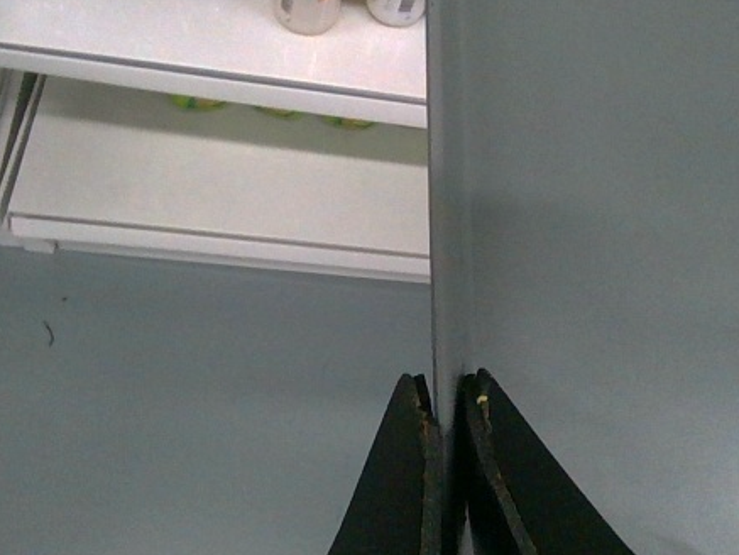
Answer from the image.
depth at pixel (435, 298) ... 3.8 inches
distance to pixel (161, 17) minus distance to pixel (626, 384) ... 20.9 inches
camera range to pixel (717, 141) ... 4.8 inches
lens-to-pixel (575, 188) distance ... 4.6 inches
